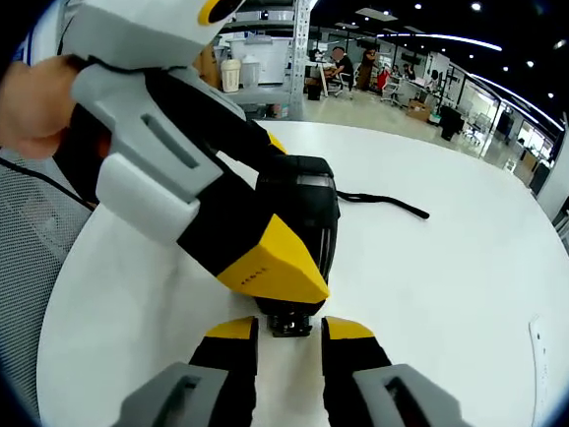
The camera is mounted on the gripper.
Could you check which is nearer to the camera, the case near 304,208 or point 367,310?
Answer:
the case near 304,208
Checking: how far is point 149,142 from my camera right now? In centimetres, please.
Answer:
4.4 centimetres
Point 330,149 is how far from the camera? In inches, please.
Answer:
12.0 inches
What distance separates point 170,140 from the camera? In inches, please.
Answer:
2.1 inches
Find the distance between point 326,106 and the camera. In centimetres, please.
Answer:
308.9 centimetres
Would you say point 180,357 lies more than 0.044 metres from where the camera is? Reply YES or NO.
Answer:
YES
